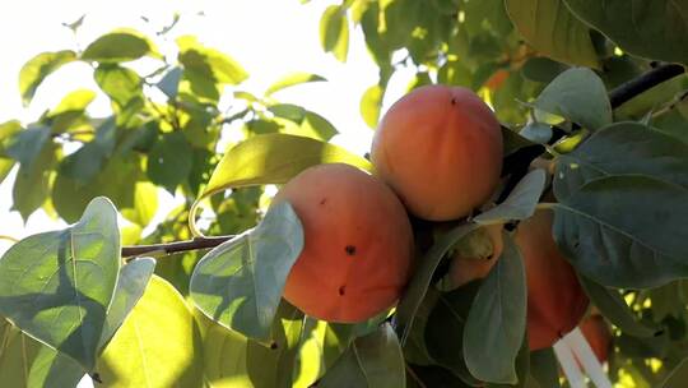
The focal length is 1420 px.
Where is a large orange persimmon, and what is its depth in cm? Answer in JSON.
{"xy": [347, 244], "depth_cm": 63.0}
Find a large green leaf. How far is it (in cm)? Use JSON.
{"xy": [274, 161], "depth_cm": 70.7}
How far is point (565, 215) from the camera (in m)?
0.652
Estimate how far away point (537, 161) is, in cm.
70.7
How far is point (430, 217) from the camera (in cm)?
67.7
